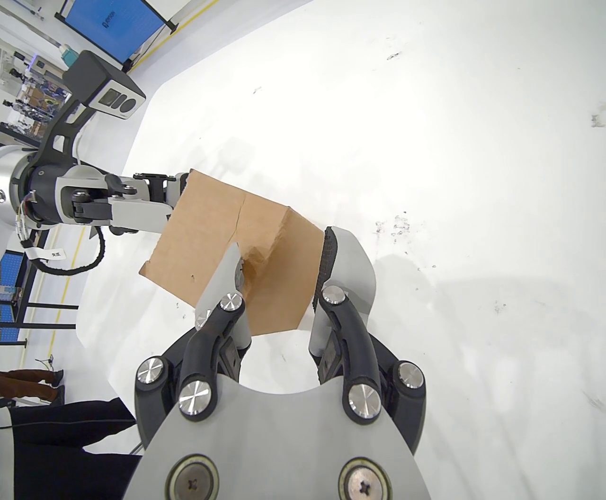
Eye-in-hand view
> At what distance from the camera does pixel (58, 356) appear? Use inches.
76.9 in.
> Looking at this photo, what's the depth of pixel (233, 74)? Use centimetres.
34.5 cm.
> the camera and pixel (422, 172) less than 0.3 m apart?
Yes.
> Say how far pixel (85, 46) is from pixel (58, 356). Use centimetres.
367.0 cm.
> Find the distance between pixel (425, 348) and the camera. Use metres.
0.134 m.
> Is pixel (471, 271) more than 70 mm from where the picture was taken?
Yes.
